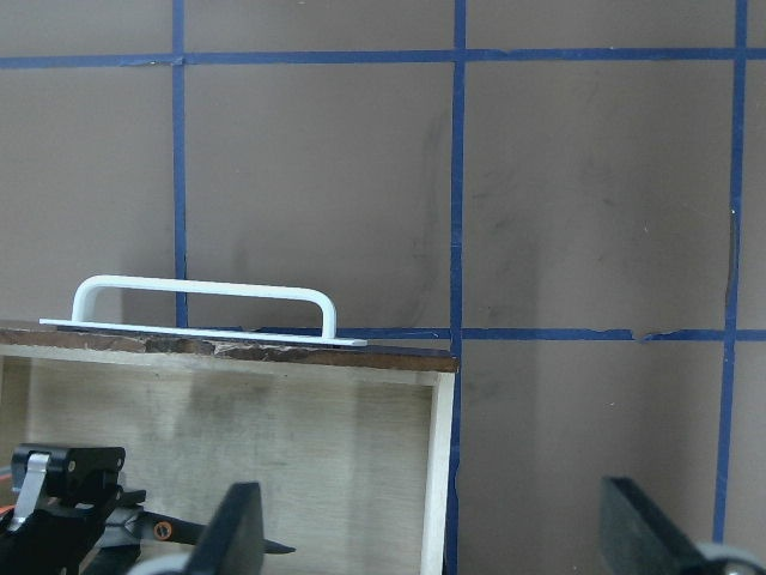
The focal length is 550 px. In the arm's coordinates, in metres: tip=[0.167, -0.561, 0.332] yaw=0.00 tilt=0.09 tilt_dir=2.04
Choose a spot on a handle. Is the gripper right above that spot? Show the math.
Handle: at (84, 304)
Going straight down, the gripper lands at: (417, 379)
Error right in the image: about -0.221 m
Error up in the image: about 0.047 m
Image right, in the arm's axes = (cos(yaw), sin(yaw)) = (cos(0.00), sin(0.00)) = (1.000, 0.000)
Image up, in the arm's axes = (-sin(yaw), cos(yaw)) = (0.000, 1.000)
Move = error right * image right + error up * image up = -0.221 * (1.000, 0.000) + 0.047 * (0.000, 1.000) = (-0.221, 0.047) m
Target = tip + move = (0.167, -0.561) + (-0.221, 0.047) = (-0.054, -0.514) m
Length of the move = sqrt((-0.221)^2 + 0.047^2) = 0.226 m
Lined up (within 0.02 m)? 0.226 >= 0.02, so no
